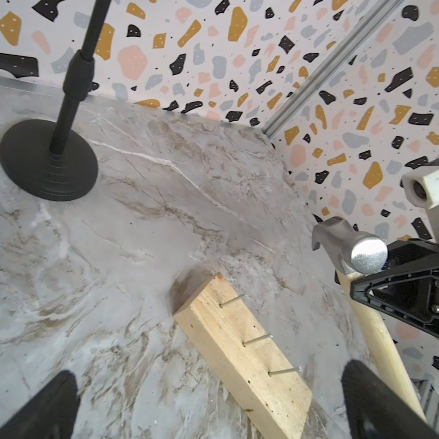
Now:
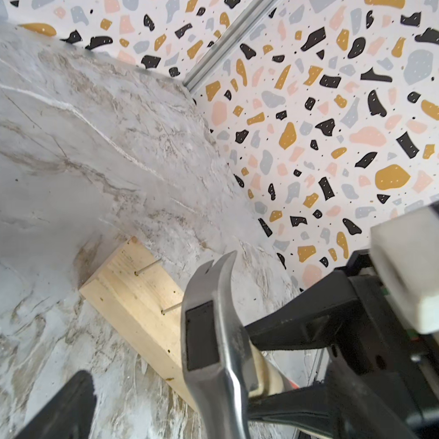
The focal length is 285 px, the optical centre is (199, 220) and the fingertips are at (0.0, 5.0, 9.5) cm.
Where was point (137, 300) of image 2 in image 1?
[222, 330]
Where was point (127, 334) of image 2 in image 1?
[211, 361]
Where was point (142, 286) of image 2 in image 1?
[225, 317]
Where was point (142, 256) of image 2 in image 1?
[226, 290]
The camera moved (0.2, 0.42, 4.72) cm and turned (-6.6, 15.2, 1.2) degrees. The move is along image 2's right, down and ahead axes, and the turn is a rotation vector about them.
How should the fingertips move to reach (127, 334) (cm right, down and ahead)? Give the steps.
Same point in image 1: (211, 361)
Lens distortion: small
Without the rotation = (211, 361) rotated by (6.6, -15.2, -1.2) degrees = (138, 325)
Parallax in x = 138 - 127 = 11 px
Pixels from centre = 138 - 199 = -61 px
Depth = (focal length * move right - pixels from centre * move ahead) / parallax = (285 * 0.2 - (-61) * 4.72) / 11 = (57 - (-287.92)) / 11 = 344.92 / 11 = 31.4 cm
Right of the camera ≈ -8.0 cm
Down from the camera ≈ 11.7 cm
Offset = (right, down, depth) - fingertips = (-8.0, 11.7, 31.4) - (0.0, 5.0, 9.5) = (-8.0, 6.7, 21.9) cm
Would the fingertips close on that exact spot? no
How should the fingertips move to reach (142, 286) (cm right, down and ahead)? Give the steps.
Same point in image 1: (225, 317)
Lens distortion: small
Without the rotation = (225, 317) rotated by (6.6, -15.2, -1.2) degrees = (151, 282)
Parallax in x = 151 - 142 = 9 px, too small to triangulate
Depth by eye ≈ 31.9 cm
Right of the camera ≈ -6.4 cm
Down from the camera ≈ 6.8 cm
Offset = (right, down, depth) - fingertips = (-6.4, 6.8, 31.9) - (0.0, 5.0, 9.5) = (-6.4, 1.8, 22.4) cm
Would the fingertips close on that exact spot? no
